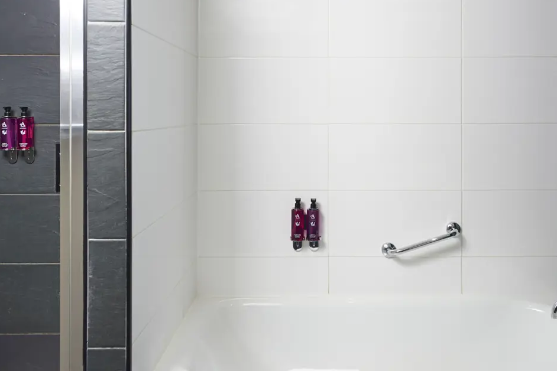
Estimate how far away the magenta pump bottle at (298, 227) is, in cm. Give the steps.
Edge pixels: (298, 197), (296, 251)
Physical size ≈ 21.4 cm
Size in the image = √((298 − 296)² + (251 − 197)²) = 54 px
Focal length ≈ 590 px
Depth = focal length × physical size ÷ size in the image = 590 × 21.4 ÷ 54 = 233.8 cm
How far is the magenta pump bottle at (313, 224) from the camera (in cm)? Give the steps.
Edge pixels: (312, 198), (313, 250)
Physical size ≈ 21.0 cm
Size in the image = √((313 − 312)² + (250 − 198)²) = 52 px
Depth = focal length × physical size ÷ size in the image = 590 × 21.0 ÷ 52 = 238.3 cm
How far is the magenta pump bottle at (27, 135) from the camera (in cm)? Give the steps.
Edge pixels: (25, 106), (27, 163)
Physical size ≈ 11.9 cm
Size in the image = √((27 − 25)² + (163 − 106)²) = 57 px
Depth = focal length × physical size ÷ size in the image = 590 × 11.9 ÷ 57 = 123.2 cm
